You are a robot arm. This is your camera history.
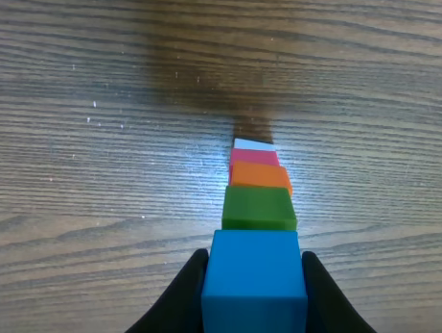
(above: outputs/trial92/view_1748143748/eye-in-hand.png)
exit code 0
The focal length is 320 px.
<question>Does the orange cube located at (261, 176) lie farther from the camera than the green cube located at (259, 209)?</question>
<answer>yes</answer>
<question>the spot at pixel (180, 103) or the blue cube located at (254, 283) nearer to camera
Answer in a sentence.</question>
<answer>The blue cube located at (254, 283) is in front.</answer>
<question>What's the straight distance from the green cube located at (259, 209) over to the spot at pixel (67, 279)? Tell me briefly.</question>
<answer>Best guess: 201 mm.</answer>
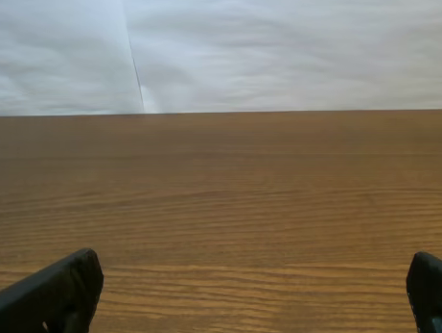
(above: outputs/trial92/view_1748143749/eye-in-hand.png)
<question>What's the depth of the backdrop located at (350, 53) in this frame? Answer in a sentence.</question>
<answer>I'd say 557 mm.</answer>
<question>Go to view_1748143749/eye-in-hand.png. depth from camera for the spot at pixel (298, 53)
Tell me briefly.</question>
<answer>About 569 mm from the camera.</answer>
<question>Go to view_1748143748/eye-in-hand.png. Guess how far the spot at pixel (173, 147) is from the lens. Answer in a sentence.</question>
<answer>It's 208 mm away.</answer>
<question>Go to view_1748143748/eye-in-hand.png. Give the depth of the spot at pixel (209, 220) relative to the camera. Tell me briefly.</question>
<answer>Looks like 225 mm.</answer>
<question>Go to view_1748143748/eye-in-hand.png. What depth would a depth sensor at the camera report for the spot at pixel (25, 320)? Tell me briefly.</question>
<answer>Close to 268 mm.</answer>
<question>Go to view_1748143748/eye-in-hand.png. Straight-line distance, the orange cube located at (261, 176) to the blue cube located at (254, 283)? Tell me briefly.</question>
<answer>~71 mm</answer>
